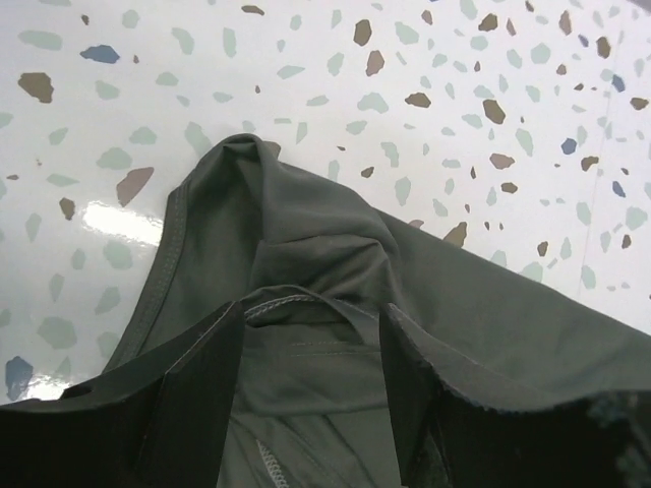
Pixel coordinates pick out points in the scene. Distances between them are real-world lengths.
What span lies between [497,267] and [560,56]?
0.606 ft

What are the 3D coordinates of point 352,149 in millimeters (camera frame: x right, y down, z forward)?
(13, -64, 262)

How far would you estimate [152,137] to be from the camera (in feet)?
0.758

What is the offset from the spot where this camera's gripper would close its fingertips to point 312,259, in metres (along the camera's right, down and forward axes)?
(-0.002, -0.018, 0.064)

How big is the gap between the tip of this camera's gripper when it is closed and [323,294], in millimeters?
77

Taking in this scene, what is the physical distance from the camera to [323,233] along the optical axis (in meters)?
0.212

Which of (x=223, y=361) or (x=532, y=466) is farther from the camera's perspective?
(x=223, y=361)

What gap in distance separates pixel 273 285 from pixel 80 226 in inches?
4.42

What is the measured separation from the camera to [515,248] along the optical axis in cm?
28.7

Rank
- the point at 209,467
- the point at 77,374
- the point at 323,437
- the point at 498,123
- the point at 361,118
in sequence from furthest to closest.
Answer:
the point at 498,123
the point at 361,118
the point at 323,437
the point at 77,374
the point at 209,467

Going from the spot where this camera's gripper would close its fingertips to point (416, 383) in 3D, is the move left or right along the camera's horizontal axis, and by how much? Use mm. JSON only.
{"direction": "right", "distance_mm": 27}

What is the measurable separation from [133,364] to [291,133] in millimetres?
193

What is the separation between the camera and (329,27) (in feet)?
0.874

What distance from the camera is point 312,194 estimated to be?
22.0cm

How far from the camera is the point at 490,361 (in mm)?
273

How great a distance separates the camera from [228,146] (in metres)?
0.220

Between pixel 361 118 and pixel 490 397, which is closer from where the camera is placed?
pixel 490 397

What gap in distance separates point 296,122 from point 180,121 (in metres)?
0.070

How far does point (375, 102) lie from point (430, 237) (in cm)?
9.9

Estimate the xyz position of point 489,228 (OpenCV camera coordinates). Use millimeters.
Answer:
(113, -14, 283)

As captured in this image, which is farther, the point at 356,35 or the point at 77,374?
the point at 356,35

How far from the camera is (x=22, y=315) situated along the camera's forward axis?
206 millimetres

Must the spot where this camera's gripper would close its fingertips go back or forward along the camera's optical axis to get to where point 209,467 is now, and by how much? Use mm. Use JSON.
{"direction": "back", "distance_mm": 42}

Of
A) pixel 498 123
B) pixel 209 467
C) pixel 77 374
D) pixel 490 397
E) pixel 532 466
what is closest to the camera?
pixel 532 466

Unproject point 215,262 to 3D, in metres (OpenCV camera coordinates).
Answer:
(-0.069, 0.009, 0.233)

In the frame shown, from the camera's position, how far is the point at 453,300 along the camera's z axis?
0.885ft

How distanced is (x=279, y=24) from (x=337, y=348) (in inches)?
8.27
